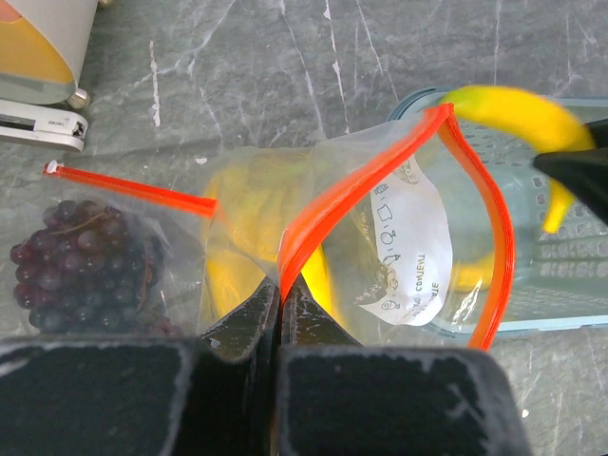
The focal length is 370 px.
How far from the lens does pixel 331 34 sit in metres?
0.47

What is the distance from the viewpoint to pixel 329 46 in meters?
0.47

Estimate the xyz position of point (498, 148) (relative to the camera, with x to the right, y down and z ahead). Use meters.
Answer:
(0.231, -0.097, 0.436)

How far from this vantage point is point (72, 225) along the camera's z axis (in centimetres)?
35.0

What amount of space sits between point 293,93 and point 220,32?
0.12 metres

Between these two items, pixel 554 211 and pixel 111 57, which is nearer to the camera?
pixel 554 211

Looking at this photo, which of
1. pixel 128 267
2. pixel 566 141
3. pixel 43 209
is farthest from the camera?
pixel 43 209

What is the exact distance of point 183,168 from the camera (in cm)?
42.8

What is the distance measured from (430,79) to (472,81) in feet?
0.20

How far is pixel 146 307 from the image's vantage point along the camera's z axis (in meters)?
0.38

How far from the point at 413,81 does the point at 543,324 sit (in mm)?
336

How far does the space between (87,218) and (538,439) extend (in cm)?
58.4

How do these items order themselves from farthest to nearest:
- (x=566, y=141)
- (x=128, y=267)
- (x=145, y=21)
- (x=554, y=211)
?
(x=145, y=21) > (x=128, y=267) > (x=554, y=211) > (x=566, y=141)

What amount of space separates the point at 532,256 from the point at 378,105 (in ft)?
0.92

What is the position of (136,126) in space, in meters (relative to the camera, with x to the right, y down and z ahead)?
(-0.192, -0.119, 0.424)

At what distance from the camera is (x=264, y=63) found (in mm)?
457

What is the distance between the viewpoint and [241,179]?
1.339 feet

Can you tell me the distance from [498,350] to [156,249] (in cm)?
43.1

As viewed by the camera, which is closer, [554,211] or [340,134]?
[554,211]

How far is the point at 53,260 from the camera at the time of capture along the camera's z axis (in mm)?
336

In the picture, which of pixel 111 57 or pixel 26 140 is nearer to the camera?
pixel 26 140

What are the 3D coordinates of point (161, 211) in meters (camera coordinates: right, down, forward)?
(-0.156, -0.021, 0.409)

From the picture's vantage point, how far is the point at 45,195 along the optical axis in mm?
401
